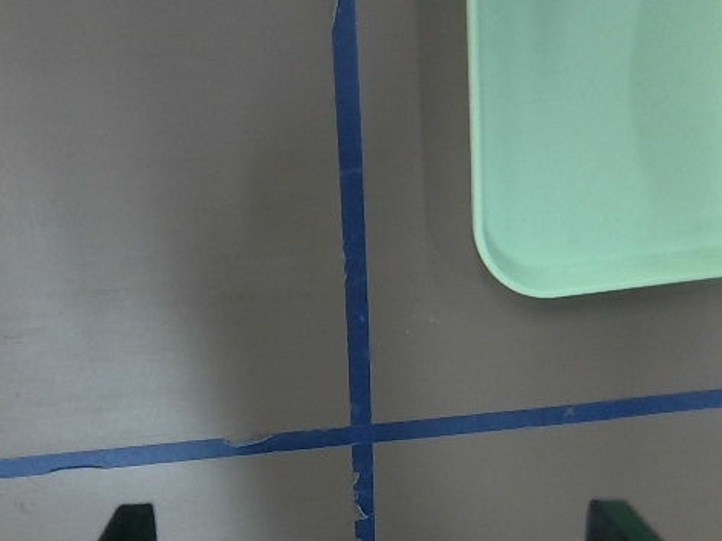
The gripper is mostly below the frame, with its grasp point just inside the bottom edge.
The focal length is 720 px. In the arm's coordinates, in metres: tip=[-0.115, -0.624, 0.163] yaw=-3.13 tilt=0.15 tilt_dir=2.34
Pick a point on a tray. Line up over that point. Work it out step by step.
Tray: at (634, 149)
Where the gripper would land: (312, 318)
Error right in the picture ≈ 0.139 m
Error up in the picture ≈ 0.069 m
Picture right, in the arm's axes = (cos(yaw), sin(yaw)) = (cos(-3.13), sin(-3.13)) = (-1.000, -0.012)
Picture up, in the arm's axes = (-sin(yaw), cos(yaw)) = (0.012, -1.000)
Move = error right * picture right + error up * picture up = 0.139 * (-1.000, -0.012) + 0.069 * (0.012, -1.000) = (-0.138, -0.071) m
New position = tip + move = (-0.115, -0.624) + (-0.138, -0.071) = (-0.253, -0.695) m
Distance to move = sqrt((-0.138)^2 + (-0.071)^2) = 0.155 m
Lined up to begin with (within 0.02 m)? 0.155 >= 0.02, so no
